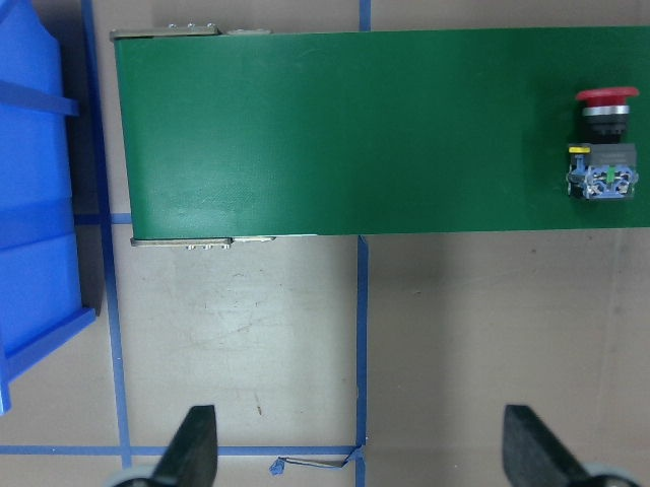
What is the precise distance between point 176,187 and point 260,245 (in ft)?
0.346

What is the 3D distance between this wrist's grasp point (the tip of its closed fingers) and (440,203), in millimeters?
236

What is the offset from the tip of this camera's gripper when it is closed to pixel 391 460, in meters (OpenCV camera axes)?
(0.053, 0.163, 0.322)

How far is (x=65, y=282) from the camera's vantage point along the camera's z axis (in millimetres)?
420

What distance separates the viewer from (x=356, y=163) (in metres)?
0.362

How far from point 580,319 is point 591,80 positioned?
0.225m

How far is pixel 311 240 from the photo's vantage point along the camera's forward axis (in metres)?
0.443

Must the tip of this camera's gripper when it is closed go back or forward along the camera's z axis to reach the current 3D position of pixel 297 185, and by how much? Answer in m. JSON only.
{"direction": "forward", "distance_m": 0.204}

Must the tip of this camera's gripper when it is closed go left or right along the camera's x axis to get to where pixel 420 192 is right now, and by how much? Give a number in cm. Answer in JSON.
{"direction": "right", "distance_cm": 6.0}

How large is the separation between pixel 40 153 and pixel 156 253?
0.126 m

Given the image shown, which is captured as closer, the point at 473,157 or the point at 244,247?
the point at 473,157

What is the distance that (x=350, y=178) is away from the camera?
36.3 centimetres

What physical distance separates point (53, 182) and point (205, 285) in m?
0.157

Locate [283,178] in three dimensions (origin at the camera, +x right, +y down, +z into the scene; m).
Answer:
(-0.034, -0.052, 0.363)

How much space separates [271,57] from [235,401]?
0.324 meters

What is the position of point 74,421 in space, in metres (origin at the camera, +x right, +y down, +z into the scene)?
(-0.256, 0.179, 0.476)

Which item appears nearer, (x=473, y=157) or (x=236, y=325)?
(x=473, y=157)

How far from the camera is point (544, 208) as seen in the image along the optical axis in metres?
0.367

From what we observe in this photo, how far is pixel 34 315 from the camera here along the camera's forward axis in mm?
373

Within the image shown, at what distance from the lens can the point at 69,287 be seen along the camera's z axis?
16.76 inches

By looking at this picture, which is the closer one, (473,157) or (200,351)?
(473,157)

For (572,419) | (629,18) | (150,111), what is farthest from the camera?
(572,419)

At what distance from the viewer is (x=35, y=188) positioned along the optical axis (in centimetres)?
37.2

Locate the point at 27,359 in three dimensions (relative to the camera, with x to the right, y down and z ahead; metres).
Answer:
(-0.223, 0.085, 0.350)

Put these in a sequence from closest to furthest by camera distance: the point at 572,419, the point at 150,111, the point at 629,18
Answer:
the point at 150,111, the point at 629,18, the point at 572,419

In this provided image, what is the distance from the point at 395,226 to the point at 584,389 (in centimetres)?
27.6

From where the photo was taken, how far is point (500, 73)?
0.351 meters
